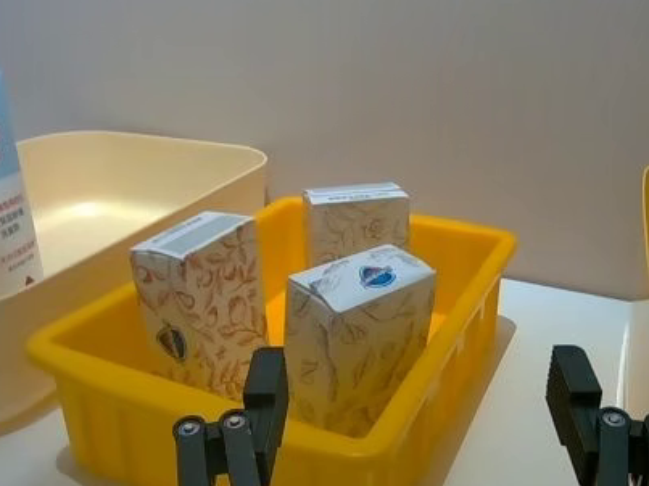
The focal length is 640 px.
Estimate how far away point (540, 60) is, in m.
0.46
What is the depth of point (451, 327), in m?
0.31
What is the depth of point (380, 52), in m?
0.50
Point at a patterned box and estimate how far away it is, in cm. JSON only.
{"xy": [197, 272], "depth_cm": 30.8}
